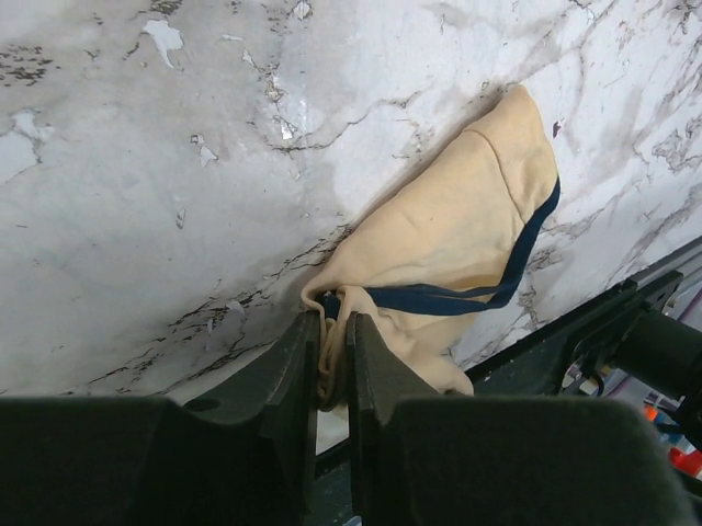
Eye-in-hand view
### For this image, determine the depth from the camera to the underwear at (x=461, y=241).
Roughly 6.9 inches.

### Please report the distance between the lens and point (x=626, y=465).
Roughly 1.2 inches.

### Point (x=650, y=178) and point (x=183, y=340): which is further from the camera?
Point (x=650, y=178).

